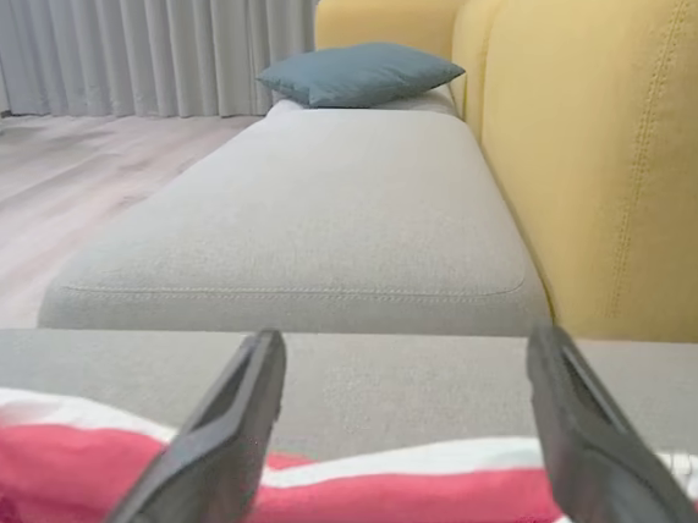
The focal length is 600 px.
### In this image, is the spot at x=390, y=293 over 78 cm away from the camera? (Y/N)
N

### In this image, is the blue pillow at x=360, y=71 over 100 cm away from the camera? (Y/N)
Y

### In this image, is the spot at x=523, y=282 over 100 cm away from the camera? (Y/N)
N

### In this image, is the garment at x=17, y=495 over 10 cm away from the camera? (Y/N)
Y

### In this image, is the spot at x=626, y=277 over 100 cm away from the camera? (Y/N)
N

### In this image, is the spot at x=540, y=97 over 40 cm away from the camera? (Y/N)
Y

